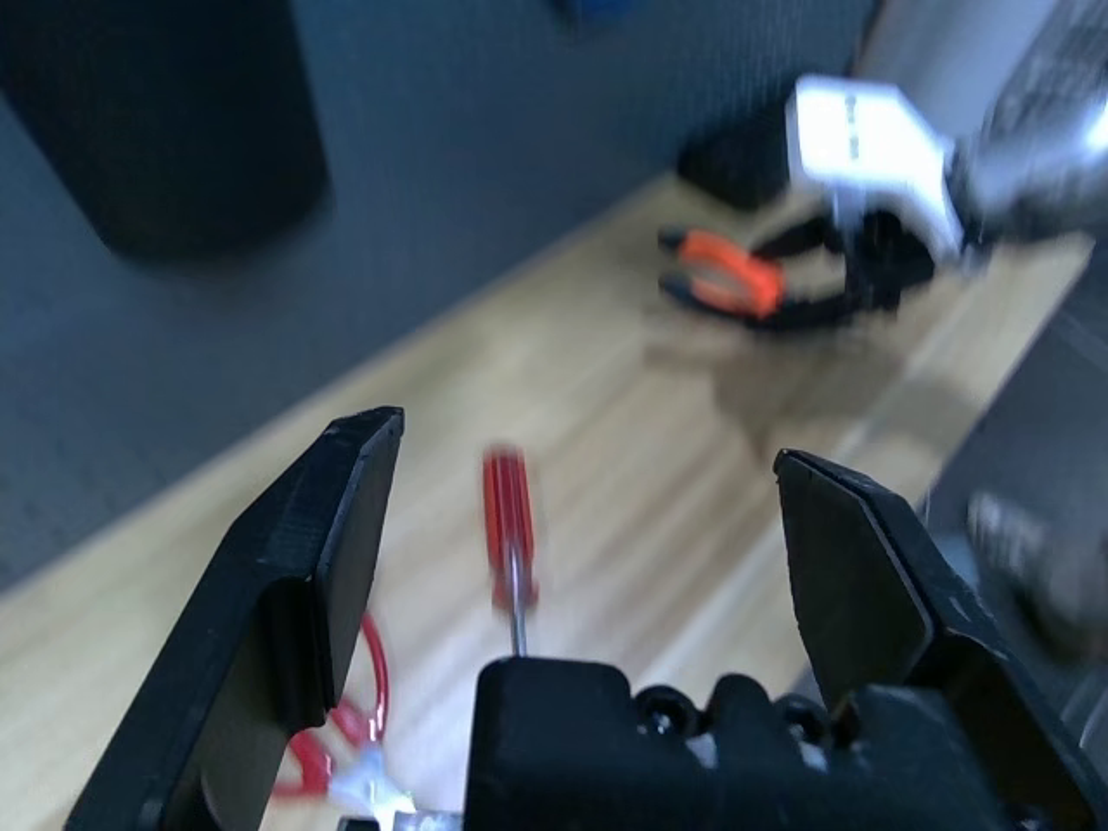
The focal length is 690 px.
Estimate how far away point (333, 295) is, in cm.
34.3
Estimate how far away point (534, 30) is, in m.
0.345
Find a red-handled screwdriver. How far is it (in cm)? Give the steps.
Location: (509, 535)
Endpoints: (489, 553), (532, 549)
Size in pixels = √((532 - 489)² + (553 - 549)²) = 43 px
Real size ≈ 2.4 cm
Depth = focal length × real size / size in pixels = 690 × 2.4 / 43 = 38.5 cm
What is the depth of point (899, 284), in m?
0.329
